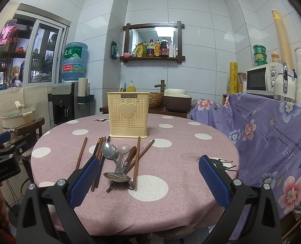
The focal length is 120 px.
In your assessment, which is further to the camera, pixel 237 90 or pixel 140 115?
pixel 237 90

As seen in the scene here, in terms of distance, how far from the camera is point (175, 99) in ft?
3.04

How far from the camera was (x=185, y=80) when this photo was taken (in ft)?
4.38

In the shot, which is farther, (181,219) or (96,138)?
(96,138)

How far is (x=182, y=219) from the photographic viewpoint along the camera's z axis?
13.0 centimetres

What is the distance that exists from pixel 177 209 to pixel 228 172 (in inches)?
6.20

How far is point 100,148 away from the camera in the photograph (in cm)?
31.6

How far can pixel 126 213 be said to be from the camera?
13.5 centimetres

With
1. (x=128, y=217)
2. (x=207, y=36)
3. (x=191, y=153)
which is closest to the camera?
(x=128, y=217)

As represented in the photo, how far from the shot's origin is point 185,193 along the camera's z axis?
0.18 m

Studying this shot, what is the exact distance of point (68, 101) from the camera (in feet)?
2.95

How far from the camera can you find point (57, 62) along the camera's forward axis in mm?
937

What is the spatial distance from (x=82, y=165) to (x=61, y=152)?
0.343ft

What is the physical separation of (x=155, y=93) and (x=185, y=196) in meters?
0.95

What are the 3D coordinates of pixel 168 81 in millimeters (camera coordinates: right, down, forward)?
(215, -473, 1372)

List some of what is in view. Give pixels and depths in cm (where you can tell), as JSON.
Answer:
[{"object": "cream perforated utensil holder", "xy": [128, 117], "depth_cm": 40.1}, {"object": "microwave", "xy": [263, 81]}, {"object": "pink spoon", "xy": [123, 149], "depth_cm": 31.1}, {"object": "round pink polka-dot table", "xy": [188, 152], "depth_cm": 32.6}, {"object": "sink counter", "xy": [163, 109], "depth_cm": 108.7}, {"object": "purple floral cloth", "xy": [268, 142]}]

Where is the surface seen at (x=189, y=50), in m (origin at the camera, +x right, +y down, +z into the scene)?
(0.465, -0.845, 1.231)

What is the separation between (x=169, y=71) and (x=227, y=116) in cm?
82.2
